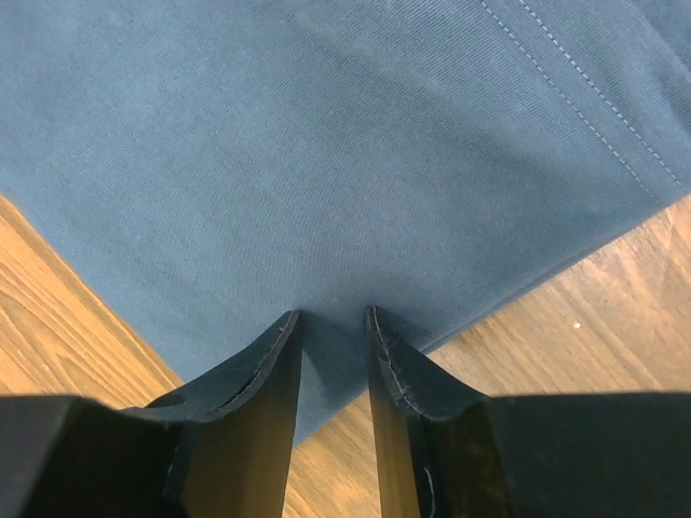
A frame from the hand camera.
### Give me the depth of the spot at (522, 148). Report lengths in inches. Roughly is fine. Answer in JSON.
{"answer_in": 5}

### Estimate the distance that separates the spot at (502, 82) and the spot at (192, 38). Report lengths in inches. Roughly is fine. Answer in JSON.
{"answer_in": 4}

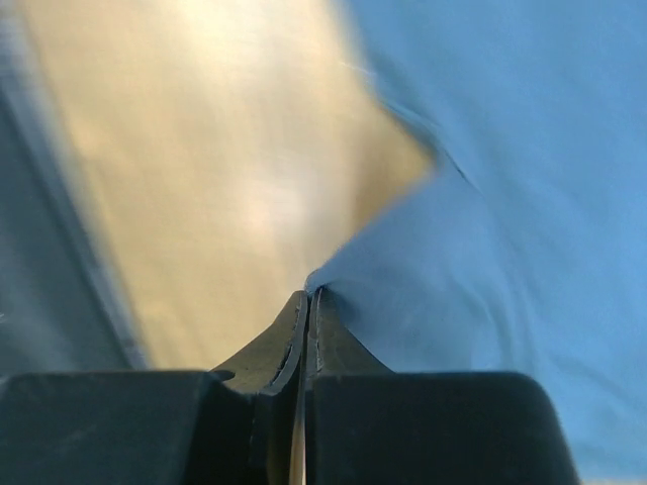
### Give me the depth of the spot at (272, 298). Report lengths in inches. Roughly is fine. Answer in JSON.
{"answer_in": 9}

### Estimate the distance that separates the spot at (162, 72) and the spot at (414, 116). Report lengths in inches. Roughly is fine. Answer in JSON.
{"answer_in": 5}

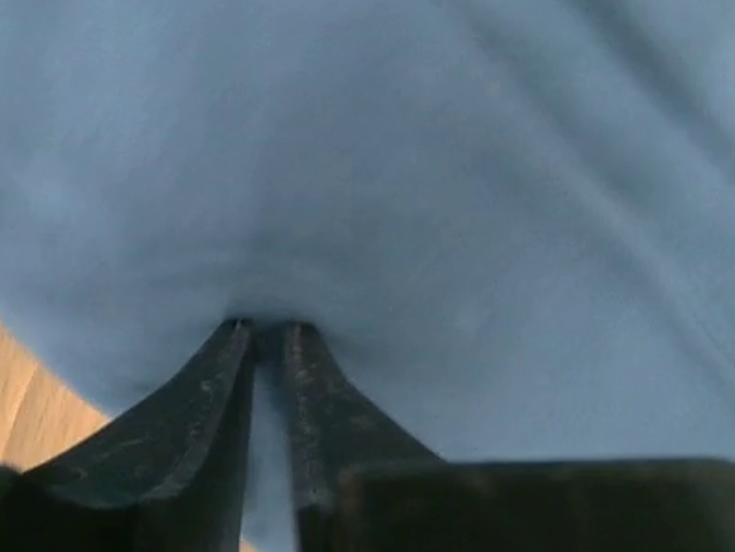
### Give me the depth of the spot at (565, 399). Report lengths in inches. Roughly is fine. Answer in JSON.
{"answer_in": 6}

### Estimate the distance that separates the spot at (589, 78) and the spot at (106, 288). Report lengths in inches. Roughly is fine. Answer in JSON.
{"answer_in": 4}

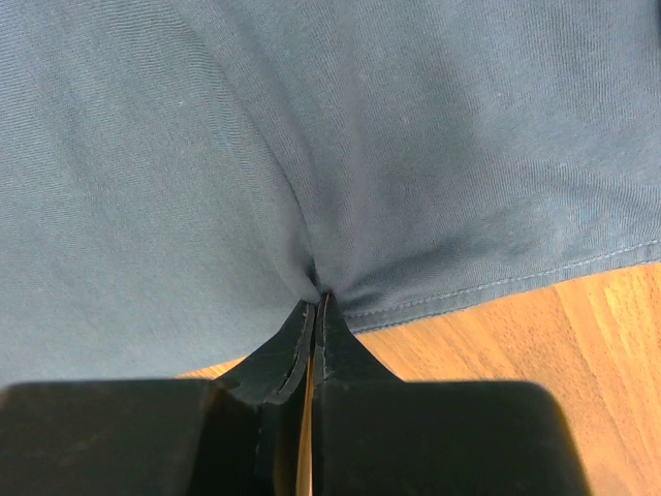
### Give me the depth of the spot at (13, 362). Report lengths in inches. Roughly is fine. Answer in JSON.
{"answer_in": 6}

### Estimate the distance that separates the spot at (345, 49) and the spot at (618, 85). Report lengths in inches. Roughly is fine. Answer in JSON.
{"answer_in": 3}

